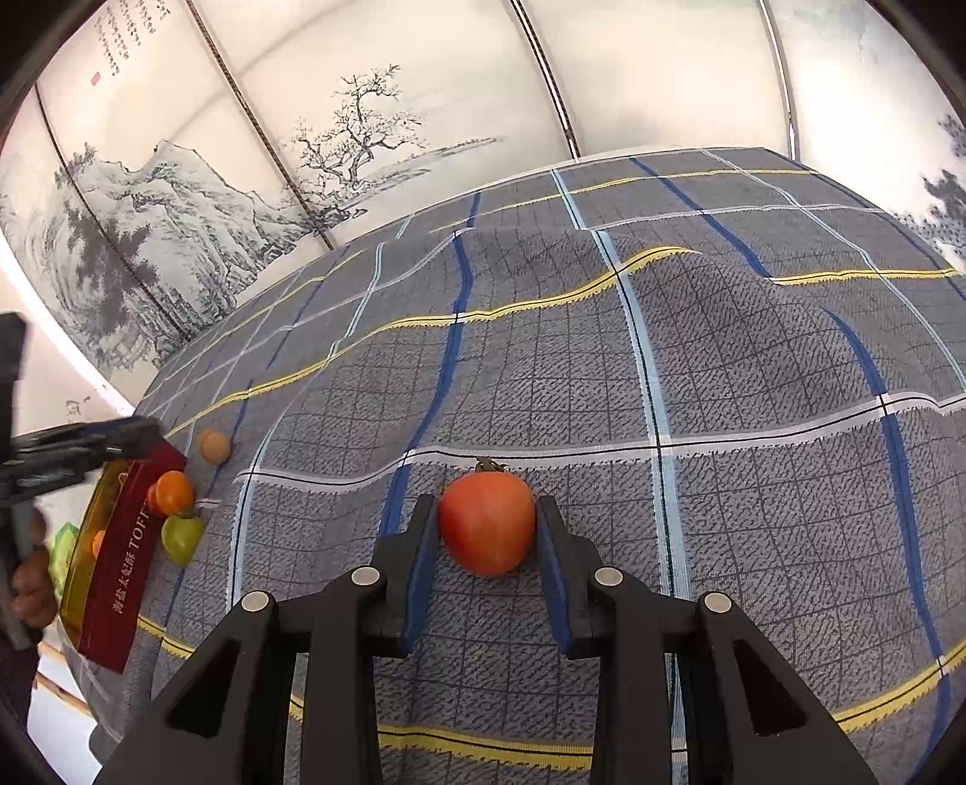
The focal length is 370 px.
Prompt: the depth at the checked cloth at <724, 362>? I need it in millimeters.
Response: 133 millimeters

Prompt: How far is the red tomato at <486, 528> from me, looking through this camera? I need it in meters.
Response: 0.104 meters

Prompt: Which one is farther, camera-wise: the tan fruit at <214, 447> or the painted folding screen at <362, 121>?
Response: the painted folding screen

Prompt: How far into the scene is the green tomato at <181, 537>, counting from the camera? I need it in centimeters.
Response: 16.5 centimeters

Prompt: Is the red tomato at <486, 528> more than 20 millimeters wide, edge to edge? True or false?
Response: true

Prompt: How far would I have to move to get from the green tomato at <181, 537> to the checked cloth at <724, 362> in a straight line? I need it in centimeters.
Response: 31.1 centimeters

